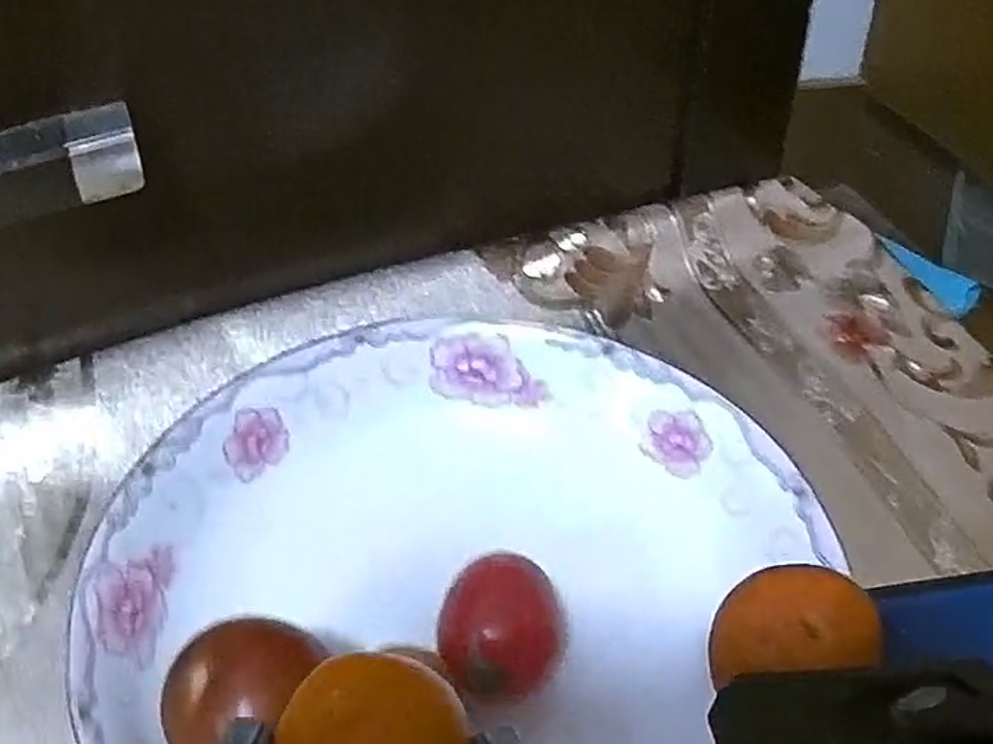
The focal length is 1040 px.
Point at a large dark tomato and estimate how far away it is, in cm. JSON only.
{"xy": [238, 668], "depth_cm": 20.4}
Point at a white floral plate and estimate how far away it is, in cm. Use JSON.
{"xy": [331, 492], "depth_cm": 27.4}
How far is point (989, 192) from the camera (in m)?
0.711
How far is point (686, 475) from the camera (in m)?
0.259
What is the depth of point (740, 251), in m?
0.338
